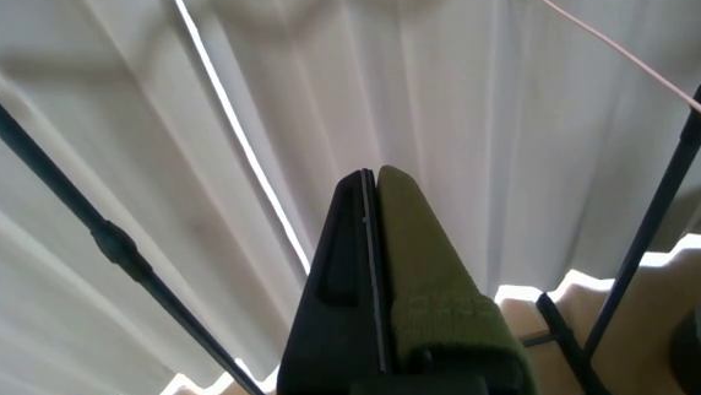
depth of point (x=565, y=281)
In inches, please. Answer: The depth is 44.2in.
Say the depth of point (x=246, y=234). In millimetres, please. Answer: Its depth is about 769mm.
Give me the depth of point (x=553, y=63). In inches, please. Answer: I'd say 25.8in.
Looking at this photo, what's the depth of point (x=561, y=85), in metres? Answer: The camera is 0.684m from point (x=561, y=85).
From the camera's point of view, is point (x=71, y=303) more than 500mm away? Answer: yes
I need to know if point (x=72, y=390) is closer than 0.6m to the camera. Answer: no
